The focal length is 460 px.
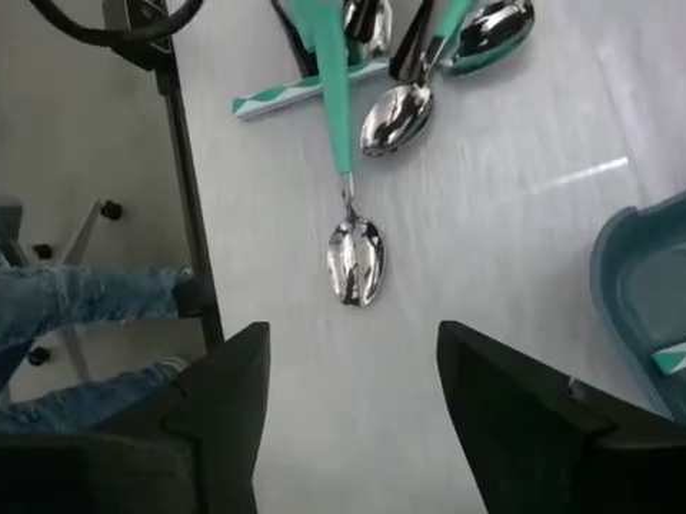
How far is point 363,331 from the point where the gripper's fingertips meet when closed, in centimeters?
19.3

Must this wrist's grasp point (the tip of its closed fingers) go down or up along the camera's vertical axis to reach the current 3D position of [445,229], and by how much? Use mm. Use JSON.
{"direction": "up", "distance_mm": 36}

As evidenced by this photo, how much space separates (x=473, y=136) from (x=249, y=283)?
180 millimetres

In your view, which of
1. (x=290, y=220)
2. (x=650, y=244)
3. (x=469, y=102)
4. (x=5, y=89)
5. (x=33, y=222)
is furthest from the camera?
(x=5, y=89)

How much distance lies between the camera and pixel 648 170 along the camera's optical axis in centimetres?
25.1

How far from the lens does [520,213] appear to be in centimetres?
27.1

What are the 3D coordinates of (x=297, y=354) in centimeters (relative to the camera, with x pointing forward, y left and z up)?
(31.6, 3.1, -6.7)

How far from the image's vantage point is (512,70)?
0.916ft

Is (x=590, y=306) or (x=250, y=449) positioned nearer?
(x=250, y=449)

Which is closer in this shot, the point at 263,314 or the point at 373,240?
the point at 373,240

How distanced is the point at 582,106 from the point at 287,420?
0.263m

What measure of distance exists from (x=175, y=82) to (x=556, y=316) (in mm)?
337

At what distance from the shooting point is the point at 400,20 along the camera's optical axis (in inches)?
11.80

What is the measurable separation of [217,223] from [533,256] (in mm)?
220

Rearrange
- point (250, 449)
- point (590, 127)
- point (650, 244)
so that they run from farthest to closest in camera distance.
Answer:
1. point (590, 127)
2. point (650, 244)
3. point (250, 449)

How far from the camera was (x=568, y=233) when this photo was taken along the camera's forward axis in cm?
26.2

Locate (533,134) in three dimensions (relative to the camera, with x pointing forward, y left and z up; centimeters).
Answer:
(27.2, -10.8, 7.0)

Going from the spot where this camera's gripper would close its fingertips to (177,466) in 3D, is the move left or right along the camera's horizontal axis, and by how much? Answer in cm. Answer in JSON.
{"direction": "left", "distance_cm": 2.0}

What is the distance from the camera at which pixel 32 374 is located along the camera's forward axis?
1.572 metres

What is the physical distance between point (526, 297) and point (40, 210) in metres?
1.919

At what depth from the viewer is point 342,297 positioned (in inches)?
11.48

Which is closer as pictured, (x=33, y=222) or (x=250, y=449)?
(x=250, y=449)

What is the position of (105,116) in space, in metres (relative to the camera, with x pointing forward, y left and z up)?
(1.587, 0.851, 0.503)

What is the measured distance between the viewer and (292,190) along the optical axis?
32.7cm

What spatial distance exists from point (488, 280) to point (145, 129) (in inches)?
59.18

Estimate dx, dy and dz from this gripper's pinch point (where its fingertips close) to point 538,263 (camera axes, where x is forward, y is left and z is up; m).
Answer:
(0.156, -0.106, 0.016)

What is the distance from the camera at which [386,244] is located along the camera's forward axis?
299mm
